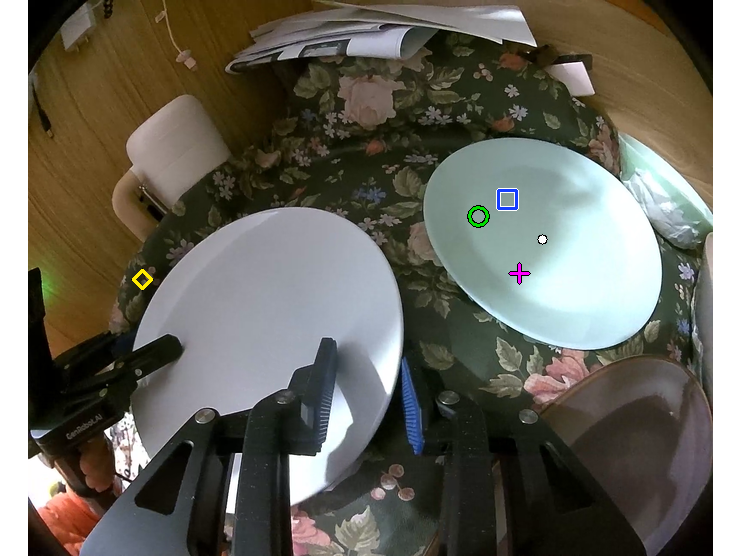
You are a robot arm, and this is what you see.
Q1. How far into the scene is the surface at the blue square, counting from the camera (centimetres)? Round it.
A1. ~17cm.

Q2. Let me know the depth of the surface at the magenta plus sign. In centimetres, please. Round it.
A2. ~14cm.

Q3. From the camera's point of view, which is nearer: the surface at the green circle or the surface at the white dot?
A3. The surface at the white dot.

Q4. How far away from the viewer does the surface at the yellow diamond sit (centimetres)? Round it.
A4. ~17cm.

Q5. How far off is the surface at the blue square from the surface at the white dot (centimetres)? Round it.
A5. ~4cm.

